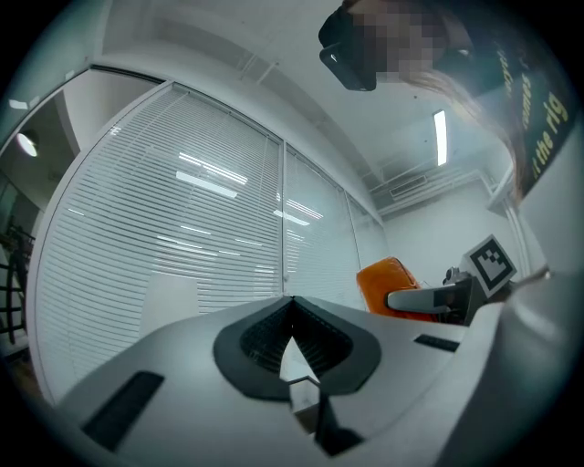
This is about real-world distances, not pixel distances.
How long would a straight line from point [333, 257] to point [234, 285] be? Roughly is fine. Spell it out.

Eight hundred four millimetres

Find the depth of point [333, 257]. Roughly is fine. Spell it out.

One thousand ninety-nine millimetres

I'd like the distance from the camera to point [234, 285]. Roughly is fine. Spell it out.

Five hundred fifty millimetres

If I'm looking through this camera, how far away is point [293, 103]? Roughly is fine. Spell it out.

One thousand five hundred eighty-four millimetres

